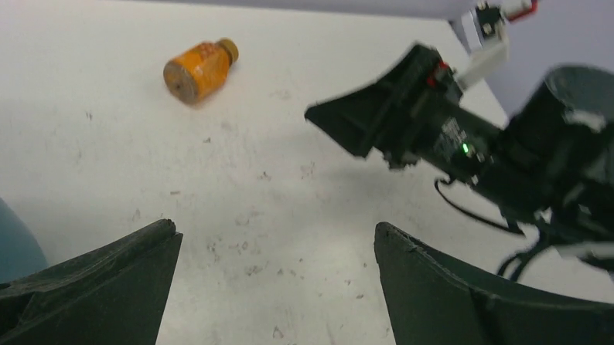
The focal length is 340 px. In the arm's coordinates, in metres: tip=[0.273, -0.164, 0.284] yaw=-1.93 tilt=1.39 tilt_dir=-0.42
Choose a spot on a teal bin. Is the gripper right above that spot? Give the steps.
Teal bin: at (1, 256)
Spot straight below the gripper: (206, 311)
Offset right in the image ≈ -0.148 m
Offset up in the image ≈ 0.004 m
Image right, in the arm's axes = (cos(yaw), sin(yaw)) = (cos(-1.93), sin(-1.93)) = (-0.352, -0.936)
Image up, in the arm's axes = (-sin(yaw), cos(yaw)) = (0.936, -0.352)
Move = offset right × image right + offset up × image up = -0.148 × (-0.352, -0.936) + 0.004 × (0.936, -0.352) = (0.056, 0.137) m
Target = tip + move = (0.273, -0.164) + (0.056, 0.137) = (0.329, -0.027) m
Distance to move = √(0.056² + 0.137²) = 0.148 m
Lined up (within 0.02 m)? 0.148 ≥ 0.02, so no
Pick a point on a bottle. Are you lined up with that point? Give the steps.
Bottle: at (195, 73)
Spot straight below the gripper: (206, 311)
Offset right in the image ≈ -0.059 m
Offset up in the image ≈ 0.288 m
Image right, in the arm's axes = (cos(yaw), sin(yaw)) = (cos(-1.93), sin(-1.93)) = (-0.352, -0.936)
Image up, in the arm's axes = (-sin(yaw), cos(yaw)) = (0.936, -0.352)
Move = offset right × image right + offset up × image up = -0.059 × (-0.352, -0.936) + 0.288 × (0.936, -0.352) = (0.290, -0.046) m
Target = tip + move = (0.273, -0.164) + (0.290, -0.046) = (0.563, -0.210) m
Distance to move = √(0.290² + (-0.046)²) = 0.294 m
Lined up (within 0.02 m)? 0.294 ≥ 0.02, so no
